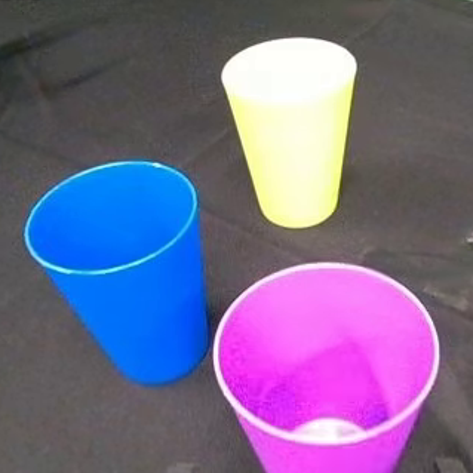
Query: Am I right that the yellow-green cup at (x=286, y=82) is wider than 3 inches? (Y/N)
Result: N.
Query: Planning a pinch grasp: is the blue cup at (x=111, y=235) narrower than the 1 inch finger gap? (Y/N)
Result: N.
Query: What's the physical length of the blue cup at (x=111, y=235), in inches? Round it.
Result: 4
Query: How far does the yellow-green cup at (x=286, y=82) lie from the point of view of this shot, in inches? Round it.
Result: 12
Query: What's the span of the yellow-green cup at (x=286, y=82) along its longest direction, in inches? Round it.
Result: 4
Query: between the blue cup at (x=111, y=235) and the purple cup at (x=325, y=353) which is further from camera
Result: blue cup
